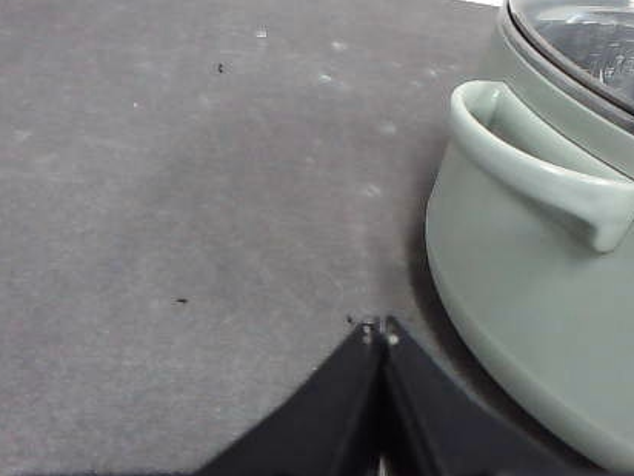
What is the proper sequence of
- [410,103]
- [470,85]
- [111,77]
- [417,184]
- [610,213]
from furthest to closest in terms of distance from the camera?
[410,103]
[111,77]
[417,184]
[470,85]
[610,213]

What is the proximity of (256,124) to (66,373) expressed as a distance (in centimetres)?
22.1

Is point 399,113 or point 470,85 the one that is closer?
point 470,85

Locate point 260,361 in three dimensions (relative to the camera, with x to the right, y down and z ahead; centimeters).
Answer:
(-2.2, 5.0, 29.0)

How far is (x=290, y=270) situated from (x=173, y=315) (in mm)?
61

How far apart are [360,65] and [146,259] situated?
291 mm

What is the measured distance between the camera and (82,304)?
0.301 m

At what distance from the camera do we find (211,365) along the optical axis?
285 millimetres

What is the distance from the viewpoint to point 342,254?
35.4cm

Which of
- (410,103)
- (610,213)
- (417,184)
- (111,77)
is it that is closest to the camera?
(610,213)

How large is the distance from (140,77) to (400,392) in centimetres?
41.5

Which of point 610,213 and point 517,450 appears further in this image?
point 610,213

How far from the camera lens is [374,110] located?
1.614 feet

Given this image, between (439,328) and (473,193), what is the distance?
0.075 metres

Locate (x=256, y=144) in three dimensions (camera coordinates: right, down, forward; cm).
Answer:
(-3.7, -5.7, 42.9)

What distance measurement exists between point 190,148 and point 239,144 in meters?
0.030

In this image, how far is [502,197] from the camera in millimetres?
254

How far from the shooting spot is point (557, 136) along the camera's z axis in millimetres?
225

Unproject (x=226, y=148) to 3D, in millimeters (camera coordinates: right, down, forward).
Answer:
(-53, -53, 418)

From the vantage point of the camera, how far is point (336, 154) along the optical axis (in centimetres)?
43.3

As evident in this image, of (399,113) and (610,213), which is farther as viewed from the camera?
(399,113)

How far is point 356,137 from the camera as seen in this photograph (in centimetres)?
45.4

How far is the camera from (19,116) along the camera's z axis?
1.348ft
